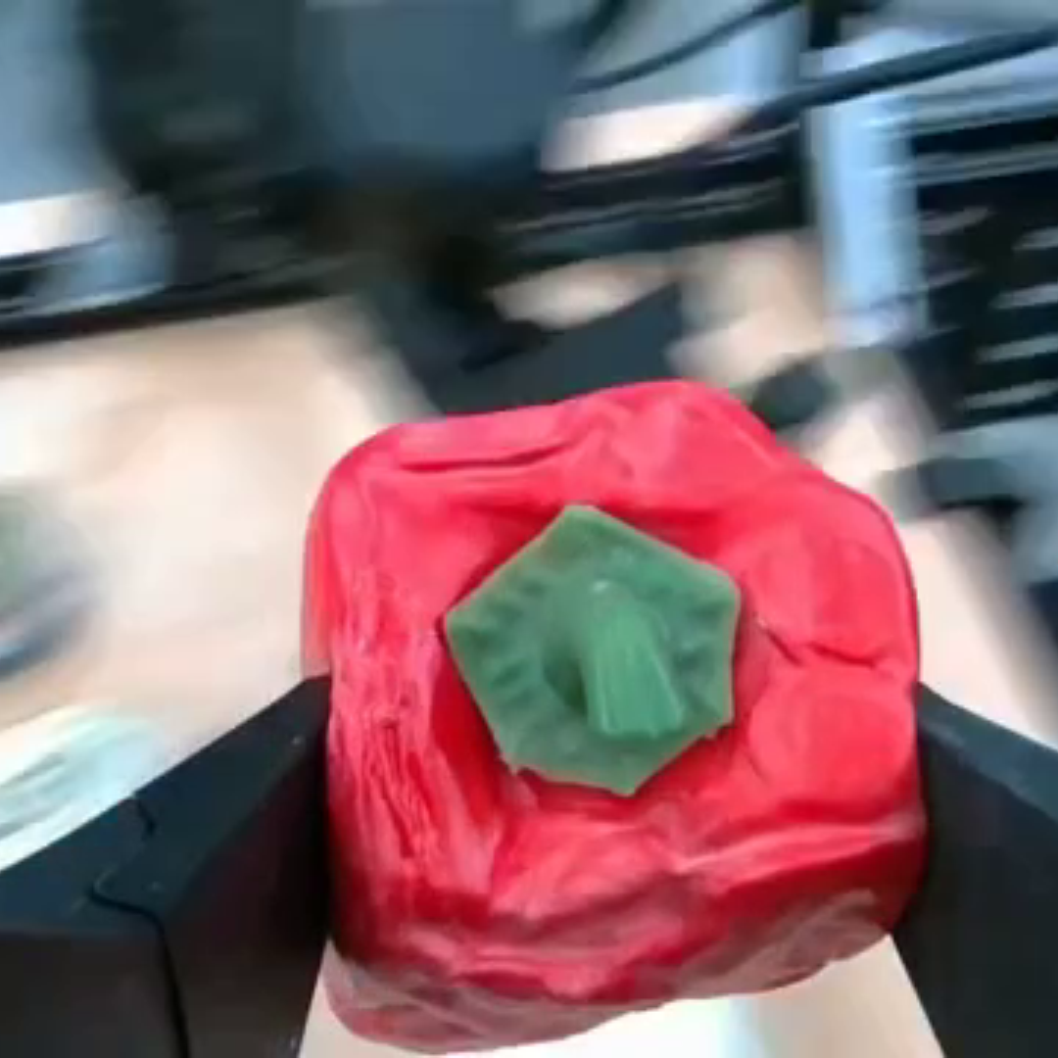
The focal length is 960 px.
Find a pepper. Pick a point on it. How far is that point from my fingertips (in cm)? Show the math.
Where the fingertips would meet: at (590, 705), depth ≈ 11.0 cm
Pepper: at (615, 612), depth ≈ 8.4 cm
Forward = object depth - fingertip depth = 8.4 - 11.0 = -2.6 cm
Right of the fingertips ≈ 0.0 cm
Down from the fingertips ≈ -1.3 cm
Straight-line distance = √(forward² + right² + down²) = √((-2.6)² + 0.0² + (-1.3)²) = 2.9 cm
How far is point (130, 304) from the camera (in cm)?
55.6
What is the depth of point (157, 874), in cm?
6.3
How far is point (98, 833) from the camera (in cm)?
6.9
